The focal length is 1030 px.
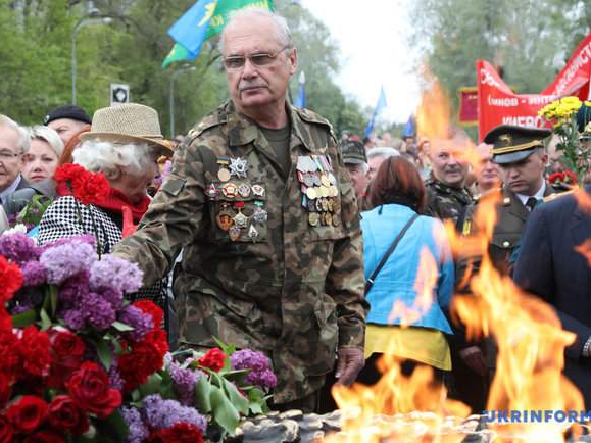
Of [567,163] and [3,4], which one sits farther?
[3,4]

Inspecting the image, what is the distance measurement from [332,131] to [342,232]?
1.75 feet

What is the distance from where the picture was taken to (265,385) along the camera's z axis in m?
3.57

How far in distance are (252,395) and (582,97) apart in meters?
9.49

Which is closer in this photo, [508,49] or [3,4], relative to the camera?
[3,4]

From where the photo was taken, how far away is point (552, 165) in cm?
1191

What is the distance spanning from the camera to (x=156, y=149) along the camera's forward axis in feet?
16.2

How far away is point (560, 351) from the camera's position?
5065 mm

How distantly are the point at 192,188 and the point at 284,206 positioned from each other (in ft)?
1.43

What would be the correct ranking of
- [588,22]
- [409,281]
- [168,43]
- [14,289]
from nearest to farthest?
1. [14,289]
2. [409,281]
3. [588,22]
4. [168,43]

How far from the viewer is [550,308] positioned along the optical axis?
16.9 feet

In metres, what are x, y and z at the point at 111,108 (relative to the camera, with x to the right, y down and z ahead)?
(-0.91, -0.56, 5.07)

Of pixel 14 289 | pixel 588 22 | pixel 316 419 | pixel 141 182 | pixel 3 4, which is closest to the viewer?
pixel 14 289

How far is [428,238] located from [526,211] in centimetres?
100

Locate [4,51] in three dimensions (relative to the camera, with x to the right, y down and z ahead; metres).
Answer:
(-7.86, -4.59, 27.69)

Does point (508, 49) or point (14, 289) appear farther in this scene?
point (508, 49)

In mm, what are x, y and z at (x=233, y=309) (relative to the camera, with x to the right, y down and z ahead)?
(-266, 378, 4399)

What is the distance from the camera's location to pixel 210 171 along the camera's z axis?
439 centimetres

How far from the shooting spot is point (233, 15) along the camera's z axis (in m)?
4.59

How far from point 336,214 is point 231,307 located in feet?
2.28

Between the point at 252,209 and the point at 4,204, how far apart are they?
252 centimetres

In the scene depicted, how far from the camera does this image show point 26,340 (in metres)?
2.49

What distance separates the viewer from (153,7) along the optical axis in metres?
50.5
